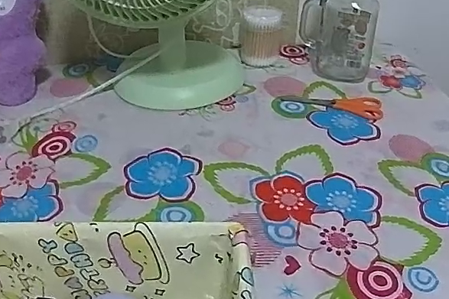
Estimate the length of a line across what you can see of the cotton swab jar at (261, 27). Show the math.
Real size ≈ 8.5 cm
Endpoints: (259, 65), (263, 6)
Size in the image = √((263 - 259)² + (65 - 6)²) = 59 px
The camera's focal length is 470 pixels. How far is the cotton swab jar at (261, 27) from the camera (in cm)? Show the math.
Depth = focal length · real size / size in the image = 470 · 8.5 / 59 = 67.7 cm
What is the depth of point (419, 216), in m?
0.423
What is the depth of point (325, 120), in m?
0.548
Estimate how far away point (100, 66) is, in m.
0.642
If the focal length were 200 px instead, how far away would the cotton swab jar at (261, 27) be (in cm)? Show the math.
Depth = focal length · real size / size in the image = 200 · 8.5 / 59 = 28.8 cm
